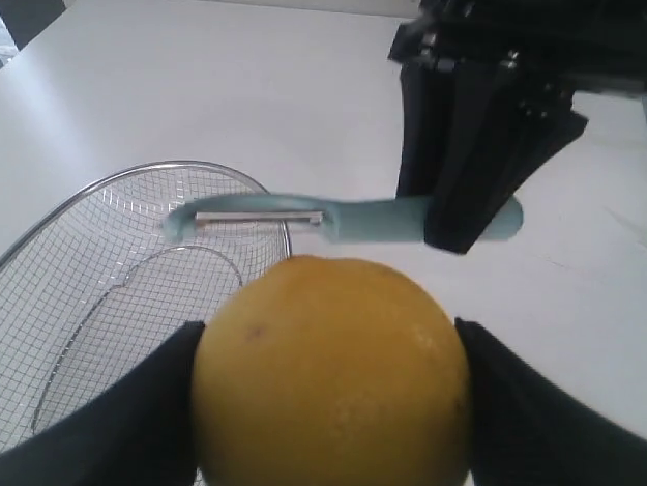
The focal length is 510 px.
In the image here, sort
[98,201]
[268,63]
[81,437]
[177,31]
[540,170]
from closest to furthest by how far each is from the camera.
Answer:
1. [81,437]
2. [98,201]
3. [540,170]
4. [268,63]
5. [177,31]

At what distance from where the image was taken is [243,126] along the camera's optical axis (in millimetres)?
568

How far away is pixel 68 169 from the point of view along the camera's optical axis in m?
0.543

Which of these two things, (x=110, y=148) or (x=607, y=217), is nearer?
(x=607, y=217)

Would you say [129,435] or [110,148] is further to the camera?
[110,148]

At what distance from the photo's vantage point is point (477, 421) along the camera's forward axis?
0.329 feet

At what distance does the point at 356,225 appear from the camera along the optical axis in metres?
0.172

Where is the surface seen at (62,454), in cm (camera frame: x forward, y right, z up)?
(6.8, -3.4, -2.7)

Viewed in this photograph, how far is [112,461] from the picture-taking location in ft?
0.221

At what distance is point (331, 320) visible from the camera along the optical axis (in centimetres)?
8.9

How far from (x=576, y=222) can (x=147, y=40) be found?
60.4 cm

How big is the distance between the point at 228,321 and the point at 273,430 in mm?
23

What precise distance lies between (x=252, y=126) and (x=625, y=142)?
15.03 inches

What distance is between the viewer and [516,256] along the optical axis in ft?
1.380

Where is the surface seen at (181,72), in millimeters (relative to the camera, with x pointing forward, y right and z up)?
(654, -183, 221)

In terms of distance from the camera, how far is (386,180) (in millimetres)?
491

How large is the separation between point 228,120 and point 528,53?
470 millimetres
